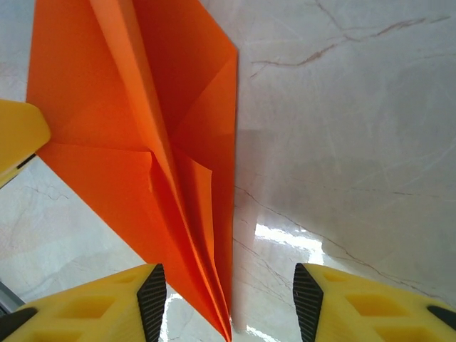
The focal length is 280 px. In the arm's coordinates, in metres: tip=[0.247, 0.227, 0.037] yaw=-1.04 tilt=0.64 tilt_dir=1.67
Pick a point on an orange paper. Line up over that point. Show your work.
Orange paper: at (132, 78)
Going straight down, the gripper lands at: (268, 244)
Gap right in the picture ≈ -0.051 m
Gap up in the picture ≈ 0.068 m
Picture right, in the arm's axes = (cos(yaw), sin(yaw)) = (cos(-1.04), sin(-1.04)) = (0.506, -0.862)
Picture up, in the arm's axes = (-sin(yaw), cos(yaw)) = (0.862, 0.506)
Move = gap right · picture right + gap up · picture up = -0.051 · (0.506, -0.862) + 0.068 · (0.862, 0.506) = (0.033, 0.078) m
Goal = tip + move = (0.247, 0.227) + (0.033, 0.078) = (0.280, 0.305) m
Length of the move = √(0.033² + 0.078²) = 0.085 m
Lined up before moving (within 0.02 m)? 0.085 ≥ 0.02, so no
